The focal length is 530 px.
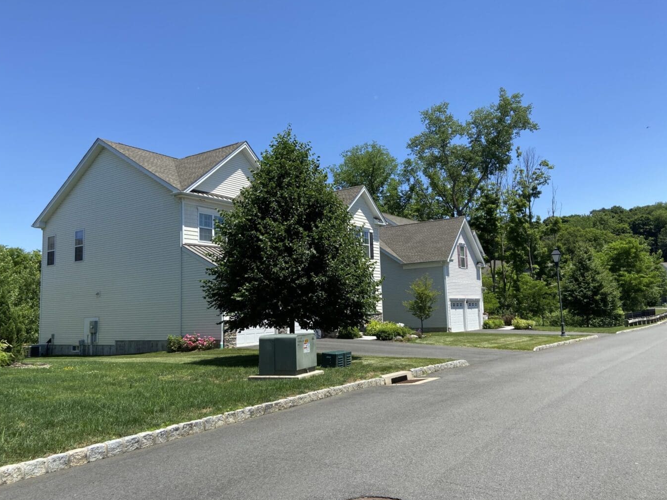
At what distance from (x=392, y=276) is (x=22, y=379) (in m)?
26.1

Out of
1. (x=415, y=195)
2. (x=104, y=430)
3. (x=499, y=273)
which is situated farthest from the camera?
(x=415, y=195)

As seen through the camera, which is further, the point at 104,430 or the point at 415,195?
the point at 415,195

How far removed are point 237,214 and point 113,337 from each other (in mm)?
13055

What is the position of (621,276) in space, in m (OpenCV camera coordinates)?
(26.67, 2.41, 48.35)

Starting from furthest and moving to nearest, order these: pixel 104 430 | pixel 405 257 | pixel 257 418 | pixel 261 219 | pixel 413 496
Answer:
1. pixel 405 257
2. pixel 261 219
3. pixel 257 418
4. pixel 104 430
5. pixel 413 496

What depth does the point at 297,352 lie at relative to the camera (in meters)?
12.8

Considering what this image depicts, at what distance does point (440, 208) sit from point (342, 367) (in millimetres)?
48674

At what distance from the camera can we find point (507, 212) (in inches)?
2063

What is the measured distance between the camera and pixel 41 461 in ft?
20.8

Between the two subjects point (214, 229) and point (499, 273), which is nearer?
point (214, 229)

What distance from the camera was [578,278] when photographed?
3910cm

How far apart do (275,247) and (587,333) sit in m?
22.9

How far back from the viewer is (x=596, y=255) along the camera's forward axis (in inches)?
2029

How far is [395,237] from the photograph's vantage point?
38.8m

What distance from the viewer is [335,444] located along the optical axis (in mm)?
6971

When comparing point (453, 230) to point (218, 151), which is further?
point (453, 230)

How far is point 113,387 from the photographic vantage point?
10932 mm

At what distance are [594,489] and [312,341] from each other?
30.6ft

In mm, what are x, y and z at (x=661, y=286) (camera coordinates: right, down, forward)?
(46180, 5121, 73470)

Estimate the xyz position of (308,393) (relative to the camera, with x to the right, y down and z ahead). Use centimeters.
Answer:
(-51, 289, 1065)

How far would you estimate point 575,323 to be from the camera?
3948cm

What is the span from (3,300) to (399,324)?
60.9ft
